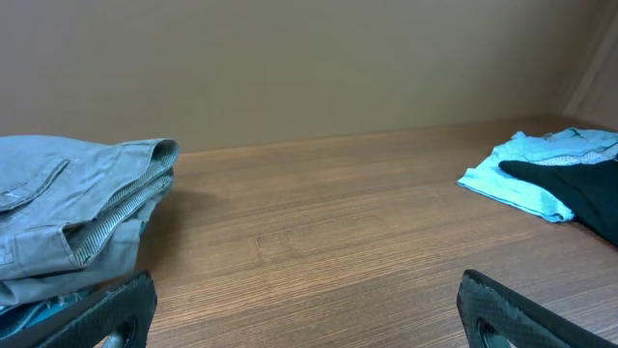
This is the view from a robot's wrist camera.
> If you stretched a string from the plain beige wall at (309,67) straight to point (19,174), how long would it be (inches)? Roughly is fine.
18 inches
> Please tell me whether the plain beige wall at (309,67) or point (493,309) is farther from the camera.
the plain beige wall at (309,67)
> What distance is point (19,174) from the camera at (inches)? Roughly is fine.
13 inches
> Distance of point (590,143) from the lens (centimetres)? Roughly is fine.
63 centimetres
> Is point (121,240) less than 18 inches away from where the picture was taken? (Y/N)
Y
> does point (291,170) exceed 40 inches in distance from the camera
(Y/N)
N
